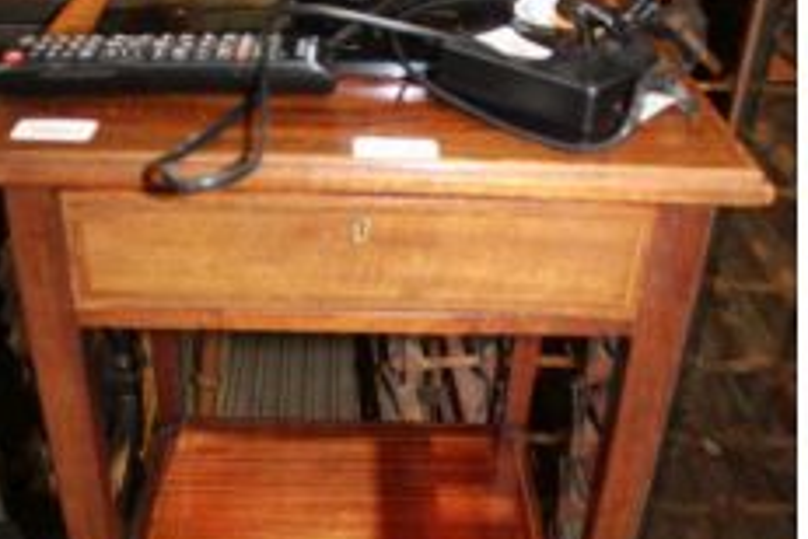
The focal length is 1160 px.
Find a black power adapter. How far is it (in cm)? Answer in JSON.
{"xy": [547, 85], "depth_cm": 66.5}
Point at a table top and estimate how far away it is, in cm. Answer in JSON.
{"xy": [341, 124], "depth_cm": 69.7}
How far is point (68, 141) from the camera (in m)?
0.666
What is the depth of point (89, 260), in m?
0.702
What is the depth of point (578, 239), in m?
0.696
